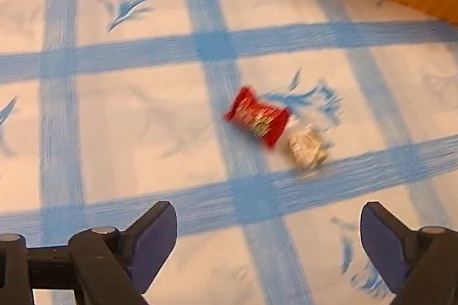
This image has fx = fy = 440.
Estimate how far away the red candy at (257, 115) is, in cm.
27.6
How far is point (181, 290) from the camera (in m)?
0.214
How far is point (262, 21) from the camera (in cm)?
34.2
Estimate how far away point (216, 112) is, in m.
0.284
